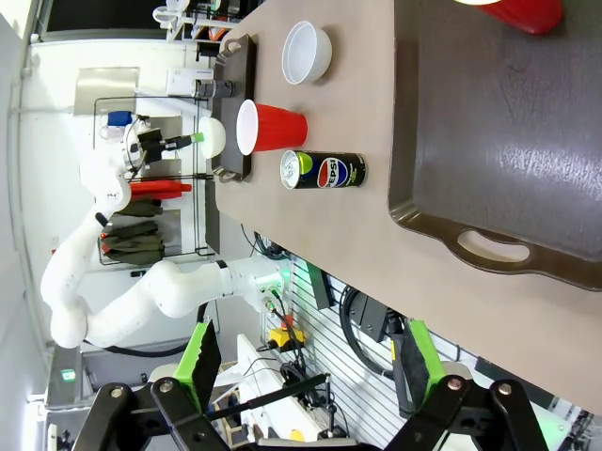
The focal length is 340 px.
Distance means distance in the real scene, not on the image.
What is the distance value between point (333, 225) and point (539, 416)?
463 millimetres

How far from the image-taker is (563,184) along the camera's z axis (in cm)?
24.2

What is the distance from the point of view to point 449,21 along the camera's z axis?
0.316 metres

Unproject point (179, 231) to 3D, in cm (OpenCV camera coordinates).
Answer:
(-180.4, -2.1, 464.9)

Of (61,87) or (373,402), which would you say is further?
(61,87)

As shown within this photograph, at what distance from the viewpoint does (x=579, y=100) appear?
0.212m

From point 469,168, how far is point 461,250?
0.088m

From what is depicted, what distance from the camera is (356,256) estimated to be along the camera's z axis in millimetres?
520

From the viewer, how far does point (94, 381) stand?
4196 millimetres

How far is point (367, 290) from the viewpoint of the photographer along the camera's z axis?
50.5cm

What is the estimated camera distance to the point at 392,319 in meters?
0.634

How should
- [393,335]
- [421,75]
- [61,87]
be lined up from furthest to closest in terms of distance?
[61,87] > [393,335] > [421,75]

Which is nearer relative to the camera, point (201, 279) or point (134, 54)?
point (201, 279)

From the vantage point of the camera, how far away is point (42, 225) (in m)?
3.612

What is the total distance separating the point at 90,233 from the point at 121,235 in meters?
3.695

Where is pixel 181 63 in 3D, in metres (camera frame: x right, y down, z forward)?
(-1.729, -2.357, 4.125)

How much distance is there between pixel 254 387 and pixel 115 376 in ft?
14.750

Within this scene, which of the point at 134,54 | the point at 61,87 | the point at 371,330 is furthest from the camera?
the point at 134,54

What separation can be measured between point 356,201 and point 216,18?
3.369 metres

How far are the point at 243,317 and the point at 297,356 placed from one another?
9.135ft

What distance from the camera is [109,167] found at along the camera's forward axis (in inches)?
29.53

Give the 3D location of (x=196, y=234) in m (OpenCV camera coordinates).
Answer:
(-1.588, 0.020, 4.782)

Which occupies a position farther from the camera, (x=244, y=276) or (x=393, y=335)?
(x=244, y=276)
